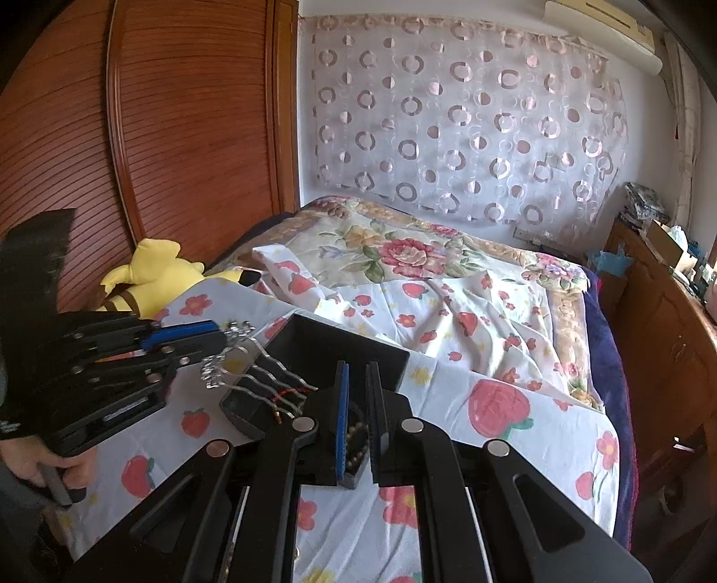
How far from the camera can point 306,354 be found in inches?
11.74

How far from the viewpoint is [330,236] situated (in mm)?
1077

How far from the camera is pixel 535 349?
0.636m

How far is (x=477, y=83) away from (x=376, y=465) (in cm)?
197.9

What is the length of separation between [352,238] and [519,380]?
0.806 m

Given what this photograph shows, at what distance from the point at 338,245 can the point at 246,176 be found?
499 millimetres

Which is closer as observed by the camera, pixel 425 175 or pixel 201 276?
pixel 201 276

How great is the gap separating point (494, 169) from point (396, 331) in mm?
1490

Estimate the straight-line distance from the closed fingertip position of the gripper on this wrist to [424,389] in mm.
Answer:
180

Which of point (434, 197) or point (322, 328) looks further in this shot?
point (434, 197)

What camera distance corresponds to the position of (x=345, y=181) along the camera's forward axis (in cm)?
202.6

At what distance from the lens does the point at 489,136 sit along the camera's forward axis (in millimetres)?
1405

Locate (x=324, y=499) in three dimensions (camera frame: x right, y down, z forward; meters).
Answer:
(-0.029, 0.169, 0.193)

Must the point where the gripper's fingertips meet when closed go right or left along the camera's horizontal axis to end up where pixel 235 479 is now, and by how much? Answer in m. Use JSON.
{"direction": "left", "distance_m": 0.035}

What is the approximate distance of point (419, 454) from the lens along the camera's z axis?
0.069m

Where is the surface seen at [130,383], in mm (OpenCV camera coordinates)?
(-114, 41, 99)

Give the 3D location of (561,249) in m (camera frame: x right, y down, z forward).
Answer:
(1.450, -0.378, 1.548)

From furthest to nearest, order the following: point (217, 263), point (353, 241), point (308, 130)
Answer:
1. point (308, 130)
2. point (353, 241)
3. point (217, 263)

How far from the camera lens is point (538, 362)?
587 mm

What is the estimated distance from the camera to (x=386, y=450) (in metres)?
0.072

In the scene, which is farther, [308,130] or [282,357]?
[308,130]

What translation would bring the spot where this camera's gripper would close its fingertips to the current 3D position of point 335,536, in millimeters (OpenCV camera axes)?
(-19, 156, 37)

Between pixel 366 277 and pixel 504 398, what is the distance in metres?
0.682

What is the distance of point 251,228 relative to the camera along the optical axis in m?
1.146

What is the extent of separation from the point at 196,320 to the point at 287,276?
398mm

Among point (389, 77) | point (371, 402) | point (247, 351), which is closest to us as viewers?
point (371, 402)

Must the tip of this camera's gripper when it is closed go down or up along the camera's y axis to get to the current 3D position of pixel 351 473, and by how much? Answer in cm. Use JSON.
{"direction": "down", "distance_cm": 8.4}
